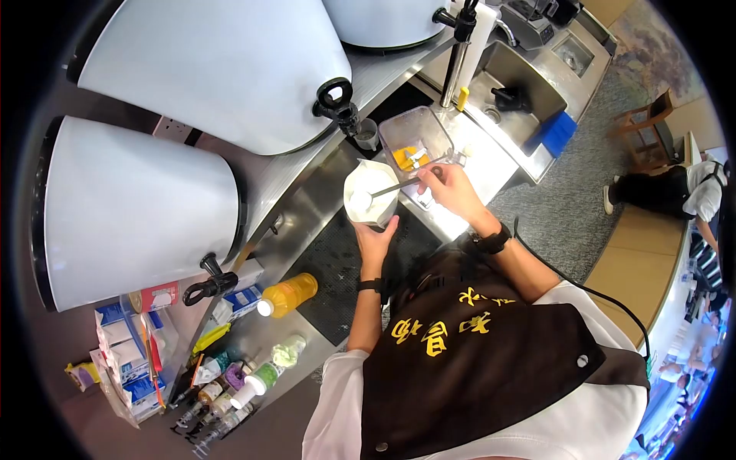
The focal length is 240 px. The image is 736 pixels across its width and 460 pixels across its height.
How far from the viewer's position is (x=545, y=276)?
338mm

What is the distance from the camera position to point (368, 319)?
0.487 m

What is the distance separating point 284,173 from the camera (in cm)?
34.6

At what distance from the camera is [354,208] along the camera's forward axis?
51.1cm

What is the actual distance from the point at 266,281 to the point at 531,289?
0.791 meters

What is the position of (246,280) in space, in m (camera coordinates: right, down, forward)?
(-0.425, 0.131, 0.660)

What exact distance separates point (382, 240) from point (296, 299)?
0.885ft

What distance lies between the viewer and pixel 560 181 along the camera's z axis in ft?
4.216

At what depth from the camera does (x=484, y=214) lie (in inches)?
14.63

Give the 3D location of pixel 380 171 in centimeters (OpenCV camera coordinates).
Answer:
(0.4, -15.9, 53.4)

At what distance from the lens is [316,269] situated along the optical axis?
73.2cm

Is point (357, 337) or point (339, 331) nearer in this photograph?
point (357, 337)

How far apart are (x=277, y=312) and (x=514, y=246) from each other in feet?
1.731

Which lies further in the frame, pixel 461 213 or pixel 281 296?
pixel 281 296

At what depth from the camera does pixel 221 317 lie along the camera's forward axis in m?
0.582

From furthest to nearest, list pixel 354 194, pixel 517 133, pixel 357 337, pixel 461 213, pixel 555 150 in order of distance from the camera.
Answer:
pixel 517 133 → pixel 555 150 → pixel 354 194 → pixel 357 337 → pixel 461 213

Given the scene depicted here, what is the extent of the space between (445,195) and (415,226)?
0.978 feet

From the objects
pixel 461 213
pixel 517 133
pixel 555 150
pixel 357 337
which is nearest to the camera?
pixel 461 213

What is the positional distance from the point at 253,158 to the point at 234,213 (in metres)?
0.105

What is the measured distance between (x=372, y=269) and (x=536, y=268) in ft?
1.174

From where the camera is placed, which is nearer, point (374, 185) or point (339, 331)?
point (374, 185)

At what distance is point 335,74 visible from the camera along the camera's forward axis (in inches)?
10.26

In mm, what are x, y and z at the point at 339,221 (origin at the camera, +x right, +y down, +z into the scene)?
(-123, -56, 726)
